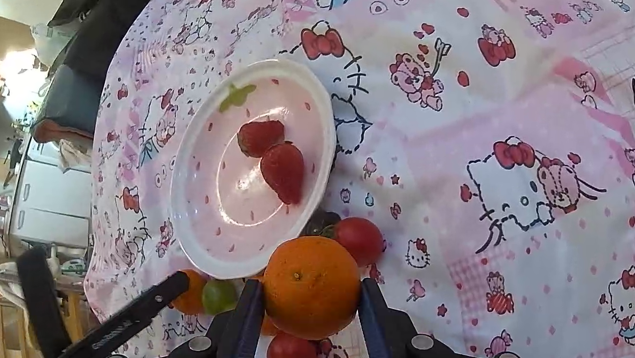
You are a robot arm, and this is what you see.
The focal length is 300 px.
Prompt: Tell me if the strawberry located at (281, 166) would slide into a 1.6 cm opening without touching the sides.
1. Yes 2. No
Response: 2. No

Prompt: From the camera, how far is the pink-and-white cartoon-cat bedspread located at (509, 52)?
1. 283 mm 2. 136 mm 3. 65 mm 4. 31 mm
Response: 2. 136 mm

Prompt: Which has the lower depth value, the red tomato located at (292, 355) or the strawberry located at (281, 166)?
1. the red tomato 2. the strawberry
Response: 1. the red tomato

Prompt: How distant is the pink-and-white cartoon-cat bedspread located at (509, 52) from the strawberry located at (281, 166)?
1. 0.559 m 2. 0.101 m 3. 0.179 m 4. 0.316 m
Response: 3. 0.179 m

